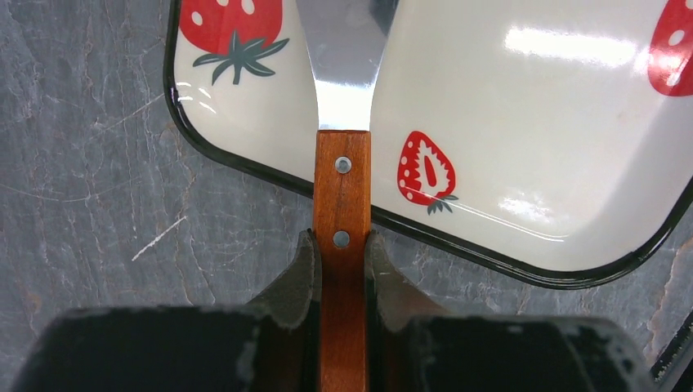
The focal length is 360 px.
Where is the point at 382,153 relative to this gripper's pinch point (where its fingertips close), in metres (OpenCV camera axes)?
(0.018, -0.042, 0.042)

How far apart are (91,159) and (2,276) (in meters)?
0.173

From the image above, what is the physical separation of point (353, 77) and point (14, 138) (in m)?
0.297

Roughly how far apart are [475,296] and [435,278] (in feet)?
0.080

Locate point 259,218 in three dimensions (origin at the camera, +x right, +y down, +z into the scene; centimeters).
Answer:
(-6.0, 1.3, 22.8)

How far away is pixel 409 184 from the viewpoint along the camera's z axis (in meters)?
0.191

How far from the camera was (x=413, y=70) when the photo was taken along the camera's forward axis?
17.7 cm

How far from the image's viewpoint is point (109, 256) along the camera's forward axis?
27.5 cm

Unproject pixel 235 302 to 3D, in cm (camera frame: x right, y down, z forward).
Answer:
(-8.3, 7.5, 25.1)

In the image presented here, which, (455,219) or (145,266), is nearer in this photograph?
(455,219)

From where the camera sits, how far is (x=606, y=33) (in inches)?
5.99

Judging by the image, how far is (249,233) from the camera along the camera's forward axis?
0.233 m

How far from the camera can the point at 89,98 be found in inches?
9.53

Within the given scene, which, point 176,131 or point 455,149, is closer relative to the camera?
point 455,149

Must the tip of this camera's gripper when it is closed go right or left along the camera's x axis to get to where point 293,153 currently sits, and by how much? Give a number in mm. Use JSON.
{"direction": "left", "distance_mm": 31}

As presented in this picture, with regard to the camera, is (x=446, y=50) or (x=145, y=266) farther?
(x=145, y=266)

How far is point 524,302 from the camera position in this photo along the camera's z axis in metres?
0.194

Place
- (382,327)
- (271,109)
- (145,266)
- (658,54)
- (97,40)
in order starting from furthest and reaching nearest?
1. (145,266)
2. (97,40)
3. (271,109)
4. (658,54)
5. (382,327)

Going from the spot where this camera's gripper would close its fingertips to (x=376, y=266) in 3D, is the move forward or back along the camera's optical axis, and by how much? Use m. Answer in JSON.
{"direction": "back", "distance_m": 0.044}

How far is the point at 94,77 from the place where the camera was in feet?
0.776

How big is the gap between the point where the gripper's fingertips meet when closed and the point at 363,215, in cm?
2.2

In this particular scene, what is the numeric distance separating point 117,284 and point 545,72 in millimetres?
327

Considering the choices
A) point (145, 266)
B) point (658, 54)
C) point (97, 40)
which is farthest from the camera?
point (145, 266)

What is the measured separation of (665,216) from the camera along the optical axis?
151mm

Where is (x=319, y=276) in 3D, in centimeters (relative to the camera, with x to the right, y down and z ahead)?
(-0.9, 2.2, 10.0)

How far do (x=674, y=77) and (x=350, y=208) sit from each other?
149 millimetres
